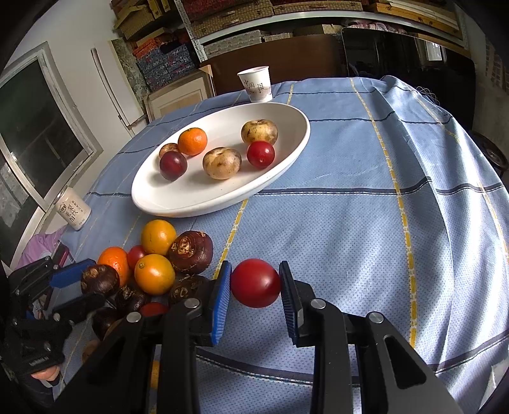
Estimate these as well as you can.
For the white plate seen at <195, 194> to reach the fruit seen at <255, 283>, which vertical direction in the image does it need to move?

Down

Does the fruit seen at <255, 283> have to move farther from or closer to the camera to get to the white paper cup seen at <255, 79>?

Farther

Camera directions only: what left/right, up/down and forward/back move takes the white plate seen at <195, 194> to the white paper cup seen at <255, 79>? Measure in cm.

7.1 centimeters to the right, 27.4 centimeters up, 12.8 centimeters forward

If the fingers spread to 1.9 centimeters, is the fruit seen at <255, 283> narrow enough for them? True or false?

False

